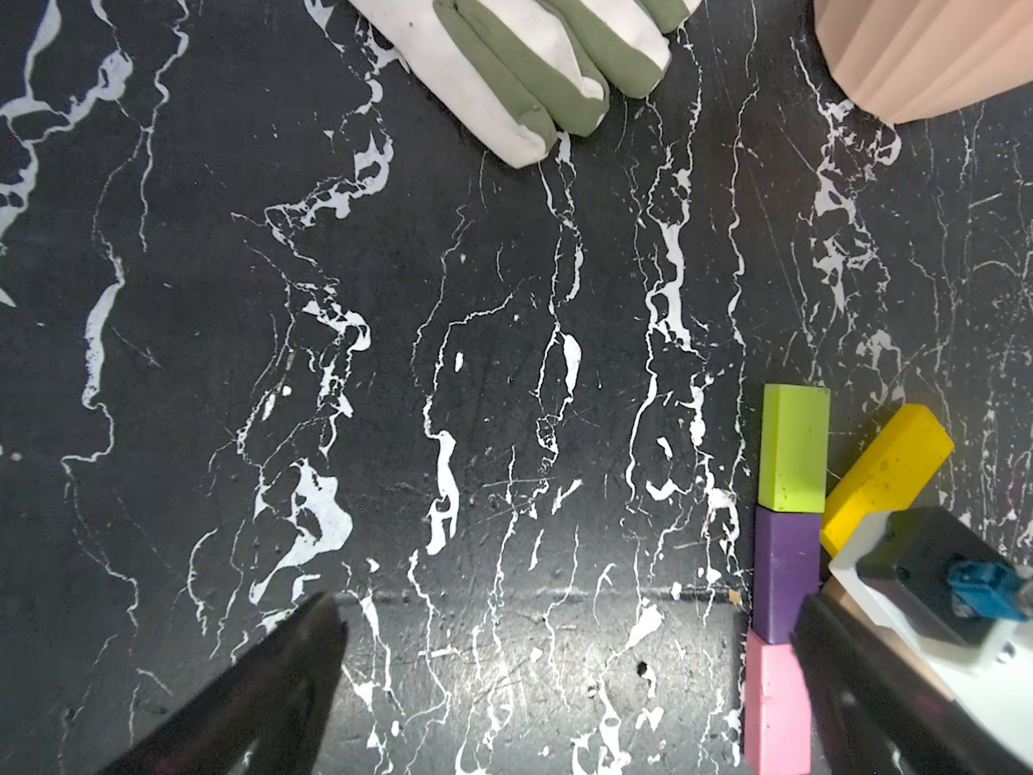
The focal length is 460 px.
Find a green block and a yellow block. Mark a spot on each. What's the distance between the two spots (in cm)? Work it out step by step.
Green block: pixel (795, 406), depth ≈ 23.9 cm
Yellow block: pixel (883, 484), depth ≈ 24.8 cm
Difference across the image ≈ 6.5 cm
Depth difference = 24.8 - 23.9 = 0.9 cm
Straight-line distance = √(difference across the image² + depth difference²) = √(6.5² + 0.9²) = 6.6 cm
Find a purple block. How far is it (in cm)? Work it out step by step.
Pixel: (786, 562)
Opposite edges: (754, 575), (819, 577)
Span in pixels = √((819 - 754)² + (577 - 575)²) = 65 px
True span ≈ 3.2 cm
Depth = focal length × true span / span in pixels = 460 × 3.2 / 65 = 22.6 cm
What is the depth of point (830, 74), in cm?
27.0
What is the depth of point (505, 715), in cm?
21.7
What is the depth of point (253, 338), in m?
0.20
